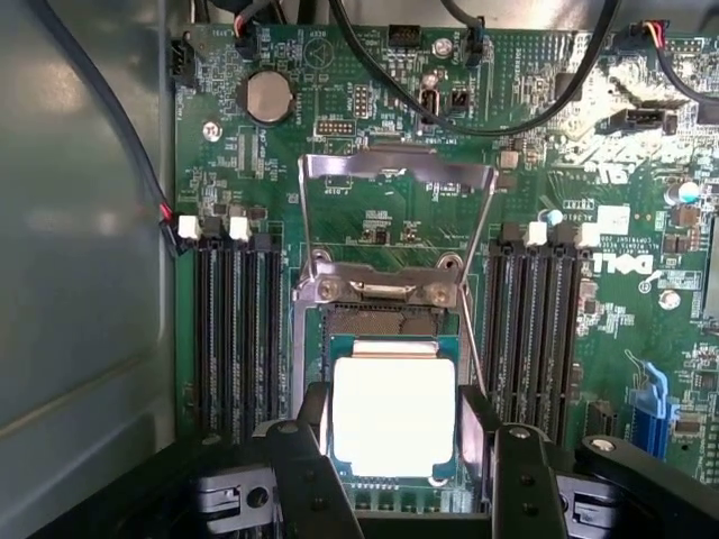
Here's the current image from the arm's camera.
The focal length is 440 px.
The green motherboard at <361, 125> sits 0.18 metres from the camera.
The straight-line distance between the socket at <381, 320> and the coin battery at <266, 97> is 0.10 metres.
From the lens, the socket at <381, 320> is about 0.19 metres away.
